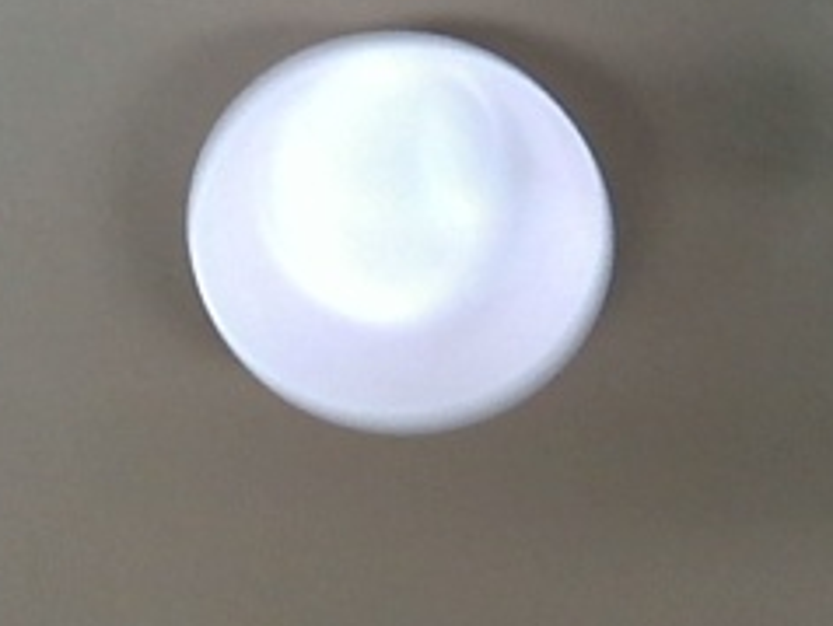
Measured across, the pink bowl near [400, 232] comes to 5.0 in.
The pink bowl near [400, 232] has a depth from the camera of 16.8 in.
